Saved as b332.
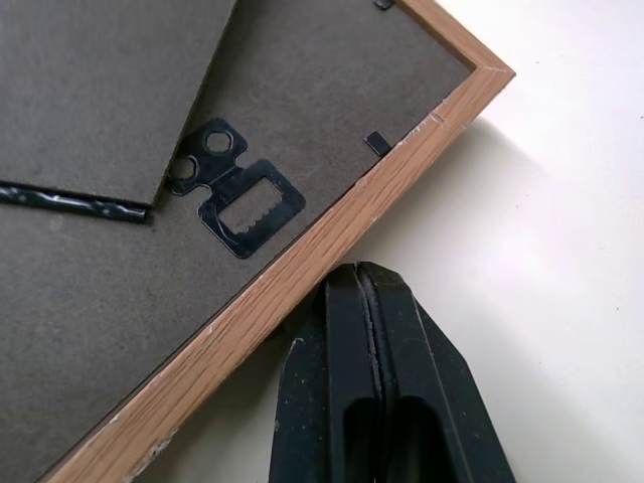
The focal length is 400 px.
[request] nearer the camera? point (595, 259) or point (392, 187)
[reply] point (392, 187)
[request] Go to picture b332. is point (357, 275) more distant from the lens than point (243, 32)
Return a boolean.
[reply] false
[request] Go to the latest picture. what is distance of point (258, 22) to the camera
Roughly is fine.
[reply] 11 cm
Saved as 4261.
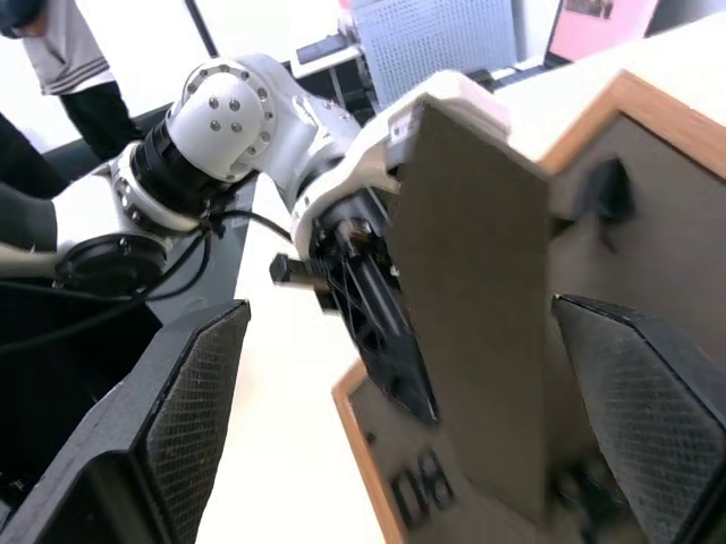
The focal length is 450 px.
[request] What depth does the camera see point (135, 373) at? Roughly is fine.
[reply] 7 cm
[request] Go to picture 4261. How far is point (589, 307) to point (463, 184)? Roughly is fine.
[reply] 4 cm
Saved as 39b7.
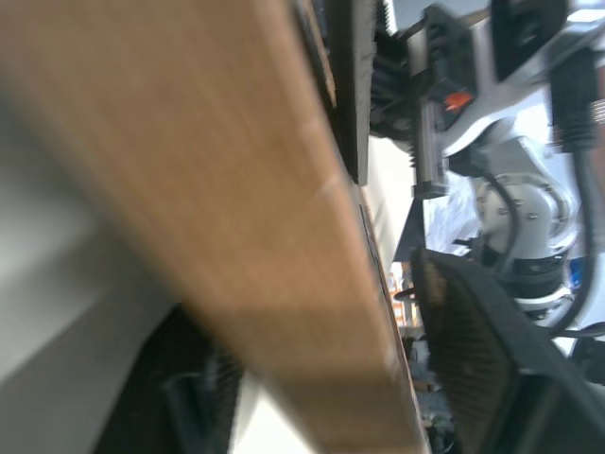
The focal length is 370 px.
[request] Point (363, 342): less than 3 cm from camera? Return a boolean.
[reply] false
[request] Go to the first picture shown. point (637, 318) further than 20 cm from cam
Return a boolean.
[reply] false
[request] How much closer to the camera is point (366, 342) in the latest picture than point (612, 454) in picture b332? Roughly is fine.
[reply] 4 cm
